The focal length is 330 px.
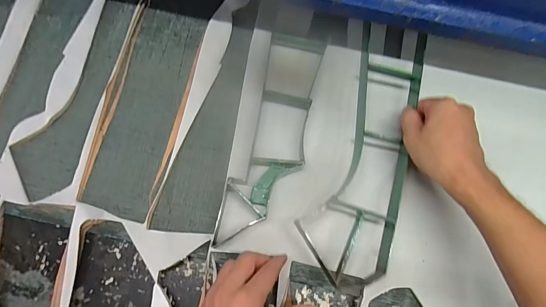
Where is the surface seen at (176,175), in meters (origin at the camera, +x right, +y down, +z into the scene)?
(-0.134, 0.030, 0.453)

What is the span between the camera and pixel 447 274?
0.420 metres

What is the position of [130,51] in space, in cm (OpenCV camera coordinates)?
(-21.9, -15.6, 50.3)

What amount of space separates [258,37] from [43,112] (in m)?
0.330

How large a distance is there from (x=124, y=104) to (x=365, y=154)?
35.7 cm

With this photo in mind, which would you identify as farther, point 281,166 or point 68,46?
point 68,46

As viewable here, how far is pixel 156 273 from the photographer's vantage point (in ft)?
1.368

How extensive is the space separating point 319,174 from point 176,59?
0.278 m

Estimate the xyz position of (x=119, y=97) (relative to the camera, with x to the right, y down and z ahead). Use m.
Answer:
(-0.227, -0.083, 0.484)

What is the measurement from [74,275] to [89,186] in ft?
0.375

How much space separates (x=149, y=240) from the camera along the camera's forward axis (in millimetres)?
423

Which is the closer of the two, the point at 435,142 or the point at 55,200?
the point at 435,142

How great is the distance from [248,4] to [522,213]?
462 millimetres

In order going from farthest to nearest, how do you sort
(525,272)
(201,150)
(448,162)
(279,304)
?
(201,150) → (279,304) → (448,162) → (525,272)

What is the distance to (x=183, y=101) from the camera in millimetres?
479

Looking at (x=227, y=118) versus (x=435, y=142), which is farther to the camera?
(x=227, y=118)

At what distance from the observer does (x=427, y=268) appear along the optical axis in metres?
0.420

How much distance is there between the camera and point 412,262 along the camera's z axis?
423mm

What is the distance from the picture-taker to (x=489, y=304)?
414 millimetres

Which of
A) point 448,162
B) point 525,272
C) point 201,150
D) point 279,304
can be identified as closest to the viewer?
point 525,272

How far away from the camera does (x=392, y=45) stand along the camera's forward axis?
512mm

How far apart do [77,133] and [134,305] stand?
24.6 cm

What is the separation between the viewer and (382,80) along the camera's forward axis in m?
0.486
